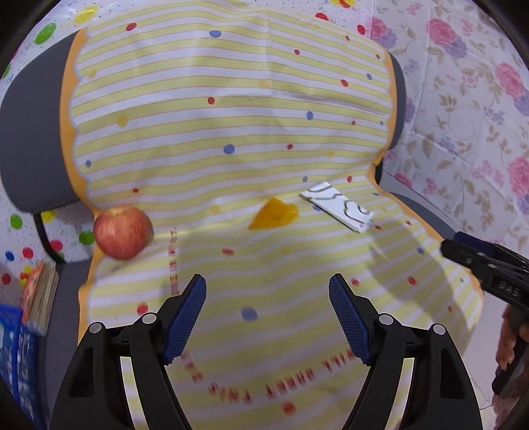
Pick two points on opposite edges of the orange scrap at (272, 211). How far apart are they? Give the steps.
Actual size ~ 6.9 cm
Edge pixels: (254, 215), (297, 208)
Size in the image = sqrt((297 - 254)**2 + (215 - 208)**2) = 44 px
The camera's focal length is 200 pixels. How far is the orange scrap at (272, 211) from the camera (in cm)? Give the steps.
Distance from the camera = focal length * actual size / size in the image = 200 * 6.9 / 44 = 31.4 cm
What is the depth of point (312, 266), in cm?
22.9
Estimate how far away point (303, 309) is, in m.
0.185
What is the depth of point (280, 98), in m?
0.239
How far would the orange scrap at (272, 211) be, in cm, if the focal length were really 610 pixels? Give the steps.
Distance from the camera = focal length * actual size / size in the image = 610 * 6.9 / 44 = 95.7 cm
